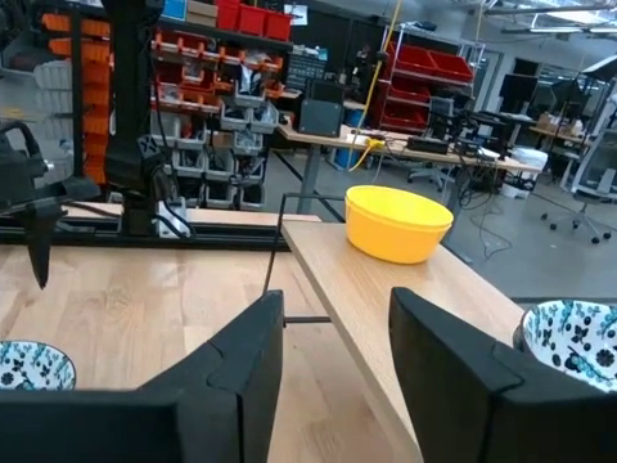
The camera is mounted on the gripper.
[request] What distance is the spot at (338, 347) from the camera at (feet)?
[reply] 1.7
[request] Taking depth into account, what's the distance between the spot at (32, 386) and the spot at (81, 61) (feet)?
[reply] 8.7
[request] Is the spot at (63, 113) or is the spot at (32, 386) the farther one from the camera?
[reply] spot at (63, 113)
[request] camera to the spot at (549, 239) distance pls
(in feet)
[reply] 12.4
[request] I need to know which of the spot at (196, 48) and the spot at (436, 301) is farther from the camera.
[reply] spot at (196, 48)
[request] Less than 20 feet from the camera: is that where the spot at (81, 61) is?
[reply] Yes
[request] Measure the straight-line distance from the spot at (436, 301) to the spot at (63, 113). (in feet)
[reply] 9.5
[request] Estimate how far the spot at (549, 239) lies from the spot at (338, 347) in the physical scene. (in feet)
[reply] 12.8
